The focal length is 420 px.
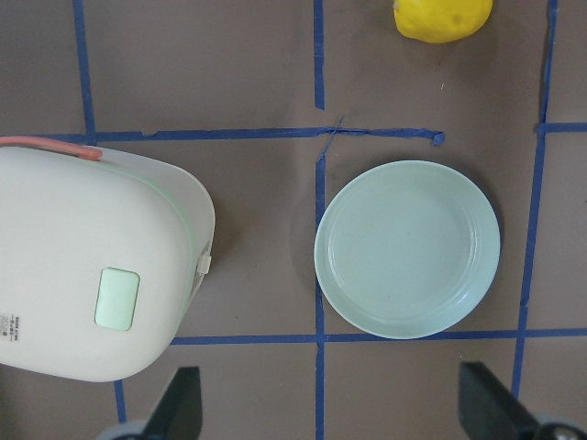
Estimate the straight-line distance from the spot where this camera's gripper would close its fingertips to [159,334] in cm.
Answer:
19.3

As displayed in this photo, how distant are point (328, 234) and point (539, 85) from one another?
0.274 m

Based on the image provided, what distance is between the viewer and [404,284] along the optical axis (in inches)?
19.12

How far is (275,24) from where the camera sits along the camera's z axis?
1.420 ft

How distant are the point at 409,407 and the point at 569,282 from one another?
242mm

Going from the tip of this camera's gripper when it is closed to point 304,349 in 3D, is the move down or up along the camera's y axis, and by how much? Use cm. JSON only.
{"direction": "down", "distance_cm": 10.0}

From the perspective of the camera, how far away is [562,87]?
44.9 cm

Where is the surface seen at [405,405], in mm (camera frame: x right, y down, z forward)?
(133, 235, 527)

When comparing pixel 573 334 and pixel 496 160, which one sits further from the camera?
pixel 573 334

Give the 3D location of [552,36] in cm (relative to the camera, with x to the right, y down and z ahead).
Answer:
(26.3, -18.8, 43.8)

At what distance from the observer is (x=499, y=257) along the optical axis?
0.469 meters

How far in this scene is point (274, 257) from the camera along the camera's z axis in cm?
48.6

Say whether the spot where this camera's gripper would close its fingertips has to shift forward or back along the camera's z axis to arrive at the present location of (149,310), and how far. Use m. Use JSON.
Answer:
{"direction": "forward", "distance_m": 0.144}

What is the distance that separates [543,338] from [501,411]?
47.0 cm

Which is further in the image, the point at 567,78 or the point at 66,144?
the point at 567,78

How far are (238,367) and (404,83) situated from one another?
377 mm

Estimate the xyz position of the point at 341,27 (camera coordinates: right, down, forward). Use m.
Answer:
(0.044, -0.194, 0.434)

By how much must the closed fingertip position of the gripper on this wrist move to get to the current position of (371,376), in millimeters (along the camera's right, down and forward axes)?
(78, 135, 358)

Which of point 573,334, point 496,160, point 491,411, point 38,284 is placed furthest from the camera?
point 573,334

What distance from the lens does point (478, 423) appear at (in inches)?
5.19

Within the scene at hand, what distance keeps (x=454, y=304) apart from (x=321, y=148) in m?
0.235

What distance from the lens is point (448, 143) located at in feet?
1.510

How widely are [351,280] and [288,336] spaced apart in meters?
0.105

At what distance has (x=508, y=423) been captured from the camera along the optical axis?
0.112m

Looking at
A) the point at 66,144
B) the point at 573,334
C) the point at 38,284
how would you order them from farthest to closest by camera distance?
the point at 573,334 → the point at 66,144 → the point at 38,284

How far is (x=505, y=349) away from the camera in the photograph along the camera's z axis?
1.681 ft

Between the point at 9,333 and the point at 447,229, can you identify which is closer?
the point at 9,333
